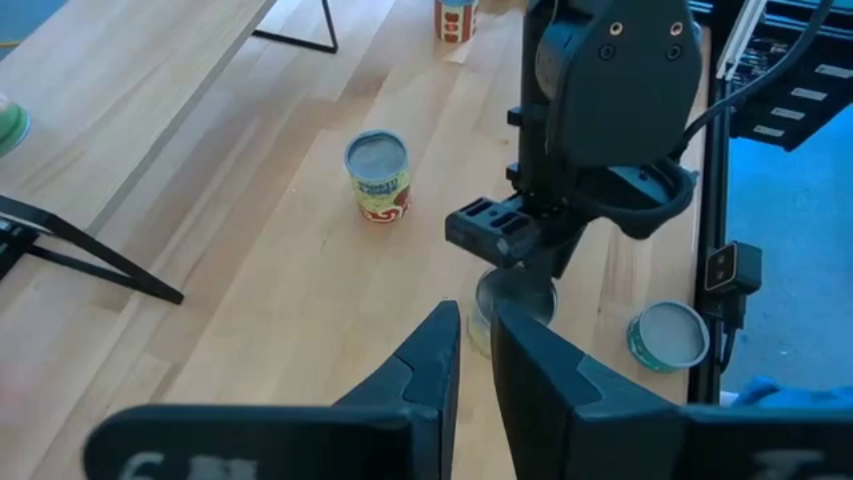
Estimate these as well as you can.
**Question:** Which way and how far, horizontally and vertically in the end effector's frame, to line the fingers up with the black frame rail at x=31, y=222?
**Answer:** left by 0.289 meters, down by 0.032 meters

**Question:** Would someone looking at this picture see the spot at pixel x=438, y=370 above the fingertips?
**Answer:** no

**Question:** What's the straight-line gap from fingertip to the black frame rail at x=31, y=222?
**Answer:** 0.347 meters

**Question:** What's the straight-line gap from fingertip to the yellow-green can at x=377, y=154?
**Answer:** 0.355 meters

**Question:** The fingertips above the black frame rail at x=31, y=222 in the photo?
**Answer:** no

